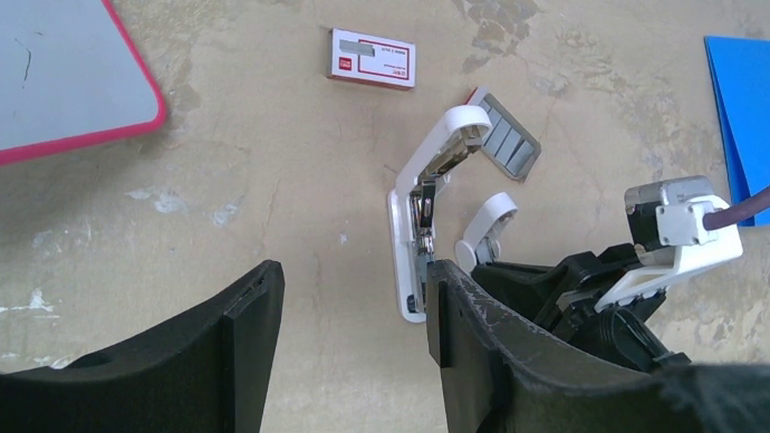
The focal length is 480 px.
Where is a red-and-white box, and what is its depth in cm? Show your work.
Location: (373, 59)
Edges: (331, 52), (414, 66)
Span in pixels = sqrt((414 - 331)**2 + (66 - 52)**2) = 84 px
Physical span ~ 6.7 cm
Depth = focal length * physical span / span in pixels = 480 * 6.7 / 84 = 38.3 cm
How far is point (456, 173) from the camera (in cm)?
40.6
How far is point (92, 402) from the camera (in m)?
0.048
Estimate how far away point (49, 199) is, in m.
0.290
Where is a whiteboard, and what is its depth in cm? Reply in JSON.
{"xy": [31, 85], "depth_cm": 22.5}
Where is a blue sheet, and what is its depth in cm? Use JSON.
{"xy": [763, 124], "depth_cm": 56.8}
